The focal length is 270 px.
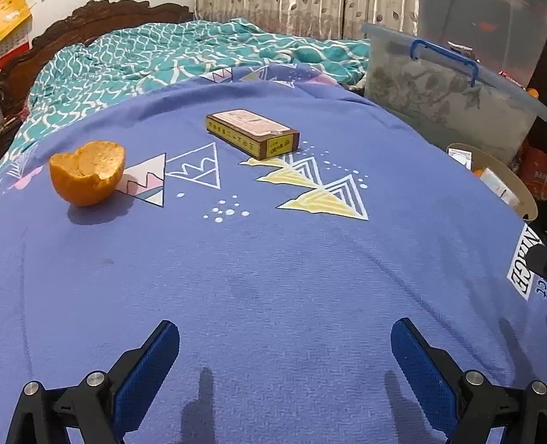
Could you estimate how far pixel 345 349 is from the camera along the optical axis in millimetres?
140

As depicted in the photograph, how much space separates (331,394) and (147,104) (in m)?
0.496

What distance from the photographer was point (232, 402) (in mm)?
116

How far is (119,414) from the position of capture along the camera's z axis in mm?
52

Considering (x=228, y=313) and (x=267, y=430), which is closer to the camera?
(x=267, y=430)

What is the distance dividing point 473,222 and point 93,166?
15.69 inches

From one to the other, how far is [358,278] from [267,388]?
98 mm

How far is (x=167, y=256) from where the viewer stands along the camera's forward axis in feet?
0.612

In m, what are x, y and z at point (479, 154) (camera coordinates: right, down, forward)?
(0.428, -0.159, 0.425)

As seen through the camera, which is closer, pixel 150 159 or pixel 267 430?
pixel 267 430

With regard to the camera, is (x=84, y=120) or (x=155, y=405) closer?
(x=155, y=405)

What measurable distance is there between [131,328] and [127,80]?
3.495 ft

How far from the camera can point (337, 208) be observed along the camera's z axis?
0.756 feet

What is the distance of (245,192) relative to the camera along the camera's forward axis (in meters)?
0.244

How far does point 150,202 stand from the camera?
0.233 m

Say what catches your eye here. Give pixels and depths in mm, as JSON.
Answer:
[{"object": "blue printed cloth", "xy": [294, 264], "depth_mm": 185}, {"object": "teal bedspread", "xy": [207, 56], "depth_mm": 868}, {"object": "small yellow-and-pink box", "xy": [253, 134], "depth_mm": 281}]

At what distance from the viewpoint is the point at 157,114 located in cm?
41.0

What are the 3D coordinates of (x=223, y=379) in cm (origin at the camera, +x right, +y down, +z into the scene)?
(-2.9, 8.5, 12.5)
